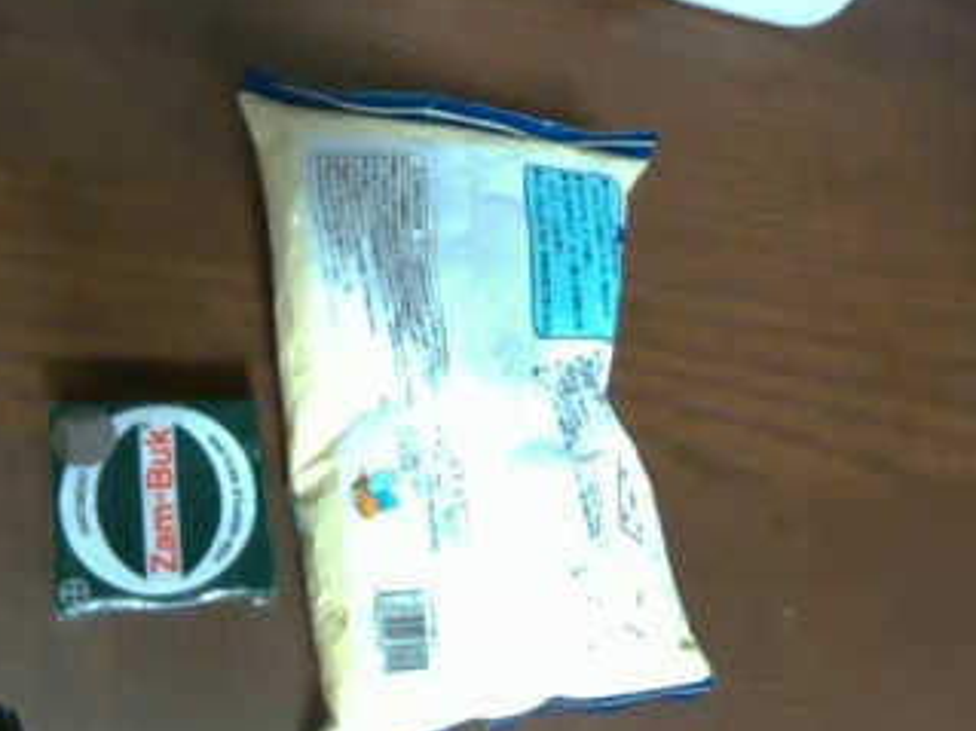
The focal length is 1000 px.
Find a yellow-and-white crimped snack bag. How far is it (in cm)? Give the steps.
Location: (463, 445)
Edge pixels: (445, 100), (510, 717)
Size in the image = √((510 − 445)² + (717 − 100)²) = 620 px
Real size ≈ 19.6 cm
Distance from the camera = focal length × real size / size in the image = 1000 × 19.6 / 620 = 31.6 cm
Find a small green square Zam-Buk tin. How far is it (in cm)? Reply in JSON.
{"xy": [157, 503], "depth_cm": 29.3}
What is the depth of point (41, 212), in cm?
31.9
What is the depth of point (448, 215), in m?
0.296
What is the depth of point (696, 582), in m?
0.378
